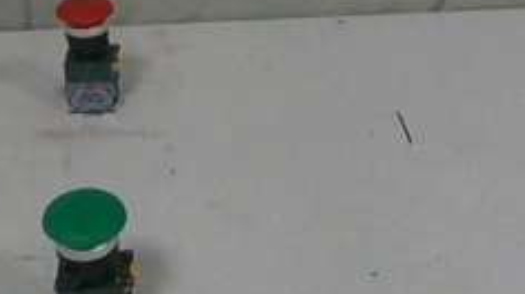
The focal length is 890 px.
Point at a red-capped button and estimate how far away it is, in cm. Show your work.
Position in the image: (85, 10)
Edges: (56, 11), (112, 11)
Apparent size = 112 - 56 = 56 px
Actual size: about 3.7 cm
Distance from the camera = focal length * actual size / apparent size = 890 * 3.7 / 56 = 58.8 cm
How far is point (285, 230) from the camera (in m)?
0.504
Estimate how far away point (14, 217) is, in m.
0.520
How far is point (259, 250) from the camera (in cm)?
49.0
